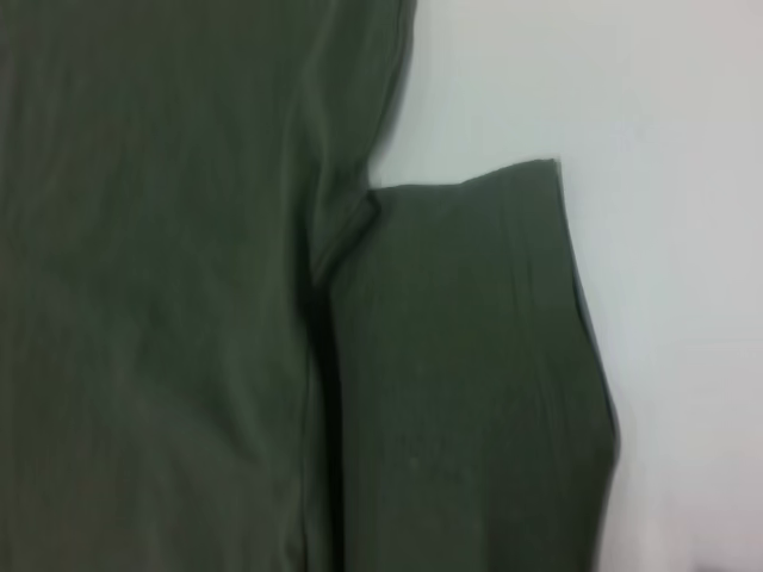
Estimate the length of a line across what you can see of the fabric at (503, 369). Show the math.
Actual span ≈ 9.2 cm
Edge pixels: (341, 378), (599, 364)
Apparent span = √((599 − 341)² + (378 − 364)²) = 258 px
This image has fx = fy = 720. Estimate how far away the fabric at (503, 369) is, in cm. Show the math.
Depth = focal length × actual span ÷ apparent span = 720 × 9.2 ÷ 258 = 25.7 cm
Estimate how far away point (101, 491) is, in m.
0.306
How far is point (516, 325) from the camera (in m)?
0.239
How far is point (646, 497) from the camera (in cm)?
20.9
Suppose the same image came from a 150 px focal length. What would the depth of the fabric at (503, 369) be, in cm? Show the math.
Depth = focal length × actual span ÷ apparent span = 150 × 9.2 ÷ 258 = 5.3 cm
